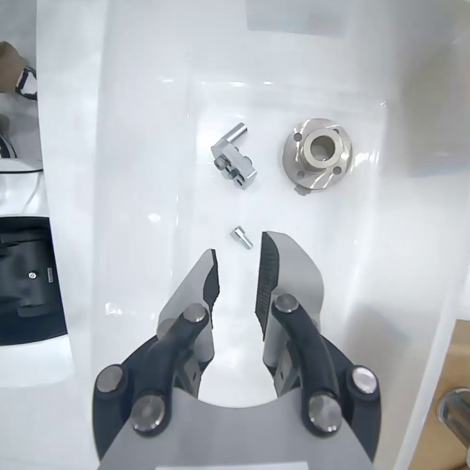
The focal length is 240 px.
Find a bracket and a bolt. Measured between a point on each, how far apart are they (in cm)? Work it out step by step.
Bracket: pixel (234, 159), depth ≈ 19.6 cm
Bolt: pixel (241, 237), depth ≈ 21.5 cm
Gap across the image ≈ 6.6 cm
Depth gap = 21.5 - 19.6 = 1.9 cm
Distance = sqrt(gap across the image^2 + depth gap^2) = sqrt(6.6^2 + 1.9^2) = 6.9 cm
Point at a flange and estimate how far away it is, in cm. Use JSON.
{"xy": [317, 154], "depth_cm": 19.4}
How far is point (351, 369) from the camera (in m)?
0.068
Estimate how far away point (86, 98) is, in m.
0.207
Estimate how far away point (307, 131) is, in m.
0.198
